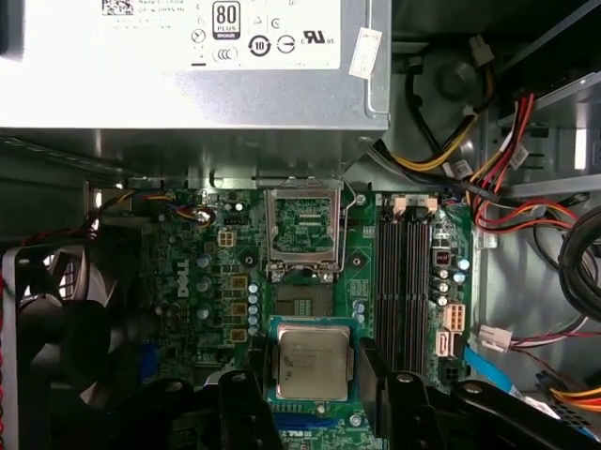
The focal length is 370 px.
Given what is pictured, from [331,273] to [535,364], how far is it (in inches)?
6.75

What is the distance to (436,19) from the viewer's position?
0.231m

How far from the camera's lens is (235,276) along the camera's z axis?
25.6cm

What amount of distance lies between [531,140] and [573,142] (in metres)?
0.033

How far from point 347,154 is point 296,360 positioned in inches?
3.55

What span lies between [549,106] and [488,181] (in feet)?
0.174

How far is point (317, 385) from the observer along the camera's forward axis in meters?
0.154

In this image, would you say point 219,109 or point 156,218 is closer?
point 219,109

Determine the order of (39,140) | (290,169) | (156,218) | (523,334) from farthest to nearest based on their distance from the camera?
(523,334) > (156,218) > (290,169) > (39,140)

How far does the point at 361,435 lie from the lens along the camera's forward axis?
265mm

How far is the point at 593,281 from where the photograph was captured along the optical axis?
0.229 m

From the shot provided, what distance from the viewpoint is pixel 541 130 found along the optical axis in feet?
0.851

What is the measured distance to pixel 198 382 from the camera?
0.263m

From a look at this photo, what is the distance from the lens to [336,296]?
0.261m

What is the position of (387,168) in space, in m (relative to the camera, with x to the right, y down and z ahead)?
(0.061, -0.044, 0.257)

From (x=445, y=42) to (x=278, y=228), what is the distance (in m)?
0.177

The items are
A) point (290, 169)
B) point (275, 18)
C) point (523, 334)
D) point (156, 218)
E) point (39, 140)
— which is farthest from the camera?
point (523, 334)

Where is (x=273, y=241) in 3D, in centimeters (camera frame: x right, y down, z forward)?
(-1.7, 0.6, 25.9)

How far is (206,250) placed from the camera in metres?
0.255

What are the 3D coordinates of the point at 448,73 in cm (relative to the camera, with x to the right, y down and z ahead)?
(10.8, -11.4, 26.6)

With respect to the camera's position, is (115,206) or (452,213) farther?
(452,213)

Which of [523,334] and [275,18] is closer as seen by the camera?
[275,18]

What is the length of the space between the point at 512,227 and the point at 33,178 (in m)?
0.278
